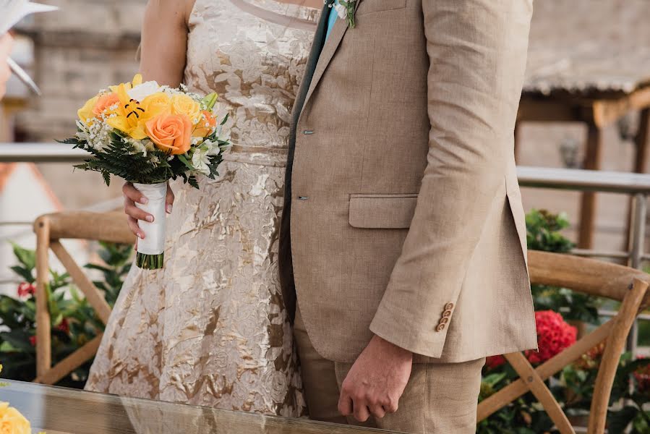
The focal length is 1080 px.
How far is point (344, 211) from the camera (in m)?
2.002
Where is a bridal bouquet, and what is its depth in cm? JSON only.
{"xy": [150, 147], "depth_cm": 196.5}
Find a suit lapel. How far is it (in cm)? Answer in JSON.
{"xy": [311, 64], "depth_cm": 203.7}
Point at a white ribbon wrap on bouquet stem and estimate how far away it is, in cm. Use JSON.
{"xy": [158, 218], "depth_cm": 207.1}
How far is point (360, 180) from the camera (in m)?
1.989
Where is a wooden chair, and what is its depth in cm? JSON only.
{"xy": [84, 284], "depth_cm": 278.2}
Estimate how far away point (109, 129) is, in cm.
197.2
